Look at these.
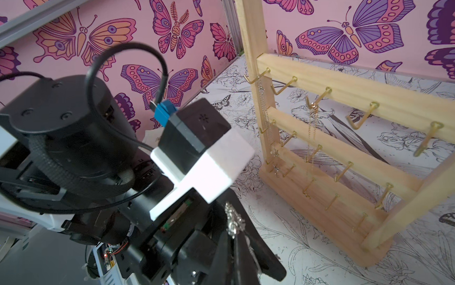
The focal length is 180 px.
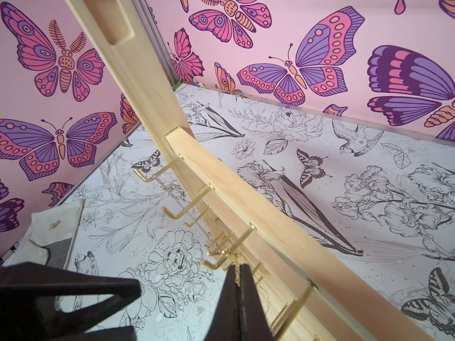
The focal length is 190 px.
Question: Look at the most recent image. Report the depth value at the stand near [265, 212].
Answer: Approx. 103 mm

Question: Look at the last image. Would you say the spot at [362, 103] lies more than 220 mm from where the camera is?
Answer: Yes

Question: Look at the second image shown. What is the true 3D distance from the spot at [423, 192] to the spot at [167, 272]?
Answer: Approx. 499 mm

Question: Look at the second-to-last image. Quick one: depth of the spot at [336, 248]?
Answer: Approx. 308 mm

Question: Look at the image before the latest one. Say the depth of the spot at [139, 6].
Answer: Approx. 563 mm

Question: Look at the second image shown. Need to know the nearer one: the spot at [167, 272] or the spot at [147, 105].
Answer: The spot at [147, 105]

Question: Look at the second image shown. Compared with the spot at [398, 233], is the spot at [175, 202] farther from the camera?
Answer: Yes

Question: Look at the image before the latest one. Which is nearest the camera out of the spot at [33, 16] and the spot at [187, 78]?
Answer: The spot at [33, 16]

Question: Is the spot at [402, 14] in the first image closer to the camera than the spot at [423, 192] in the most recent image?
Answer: No

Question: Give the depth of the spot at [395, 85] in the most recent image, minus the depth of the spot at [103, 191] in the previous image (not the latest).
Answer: 218 mm

